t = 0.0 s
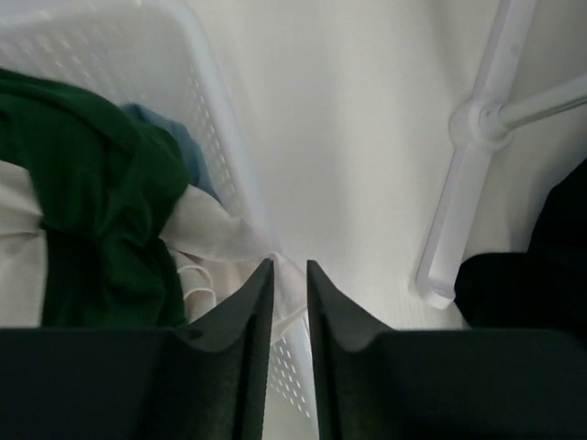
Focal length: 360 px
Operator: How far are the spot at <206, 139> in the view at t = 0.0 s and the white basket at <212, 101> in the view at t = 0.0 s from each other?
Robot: The distance is about 2.8 centimetres.
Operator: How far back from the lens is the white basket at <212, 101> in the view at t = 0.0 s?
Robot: Looks like 22.3 centimetres.
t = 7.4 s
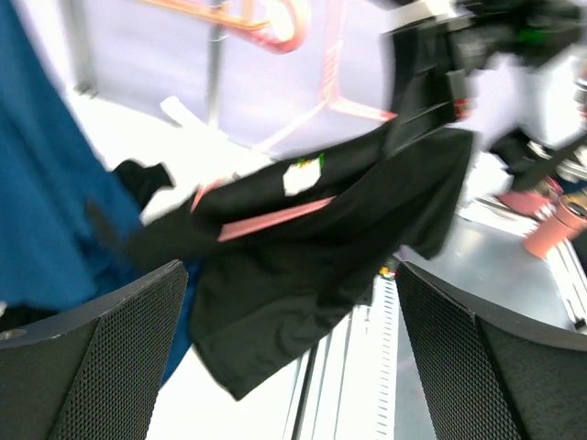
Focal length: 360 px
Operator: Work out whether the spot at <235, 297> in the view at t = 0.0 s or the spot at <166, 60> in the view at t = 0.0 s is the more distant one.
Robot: I think the spot at <166, 60> in the view at t = 0.0 s.
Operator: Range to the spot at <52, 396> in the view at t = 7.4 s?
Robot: Approximately 6.7 centimetres.
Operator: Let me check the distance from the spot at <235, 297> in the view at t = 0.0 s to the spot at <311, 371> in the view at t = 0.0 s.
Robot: Looks like 14.5 centimetres.
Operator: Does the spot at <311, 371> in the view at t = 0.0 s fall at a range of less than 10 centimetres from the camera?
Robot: nope
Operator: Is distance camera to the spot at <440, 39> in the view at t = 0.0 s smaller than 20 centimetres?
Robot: nope
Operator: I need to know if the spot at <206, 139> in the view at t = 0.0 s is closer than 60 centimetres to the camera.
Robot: yep
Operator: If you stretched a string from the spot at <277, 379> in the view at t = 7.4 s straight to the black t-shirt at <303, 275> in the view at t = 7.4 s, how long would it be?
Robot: Just about 17.6 centimetres.
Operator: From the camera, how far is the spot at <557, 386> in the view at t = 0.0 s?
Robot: I'd say 3.1 centimetres.
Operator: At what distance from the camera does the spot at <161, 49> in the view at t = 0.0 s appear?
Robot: The depth is 24.2 centimetres.
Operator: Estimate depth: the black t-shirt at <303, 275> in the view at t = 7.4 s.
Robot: About 61.9 centimetres from the camera.
